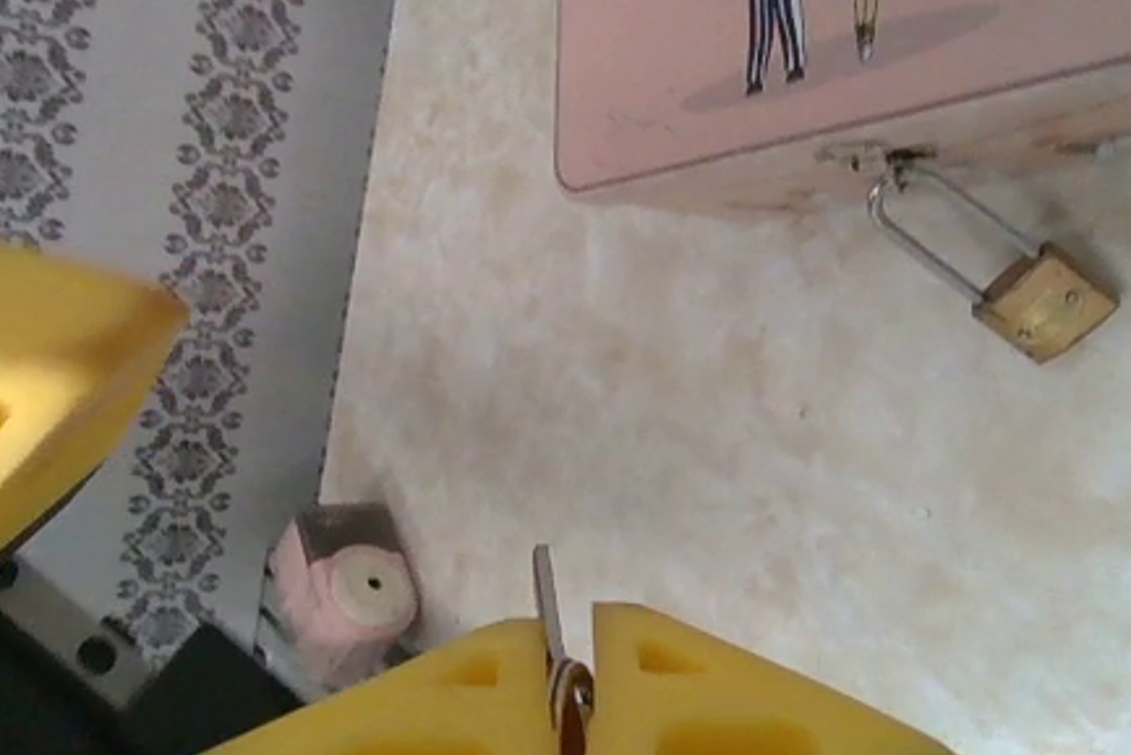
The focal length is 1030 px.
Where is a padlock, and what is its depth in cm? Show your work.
Pixel: (1043, 306)
Edge pixels: (884, 177), (1082, 335)
Size in the image = √((1082 - 884)² + (335 - 177)²) = 253 px
Actual size ≈ 7.2 cm
Depth = focal length · actual size / size in the image = 1030 · 7.2 / 253 = 29.3 cm
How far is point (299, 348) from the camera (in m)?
0.74
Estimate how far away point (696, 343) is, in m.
0.42
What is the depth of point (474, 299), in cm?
56.0
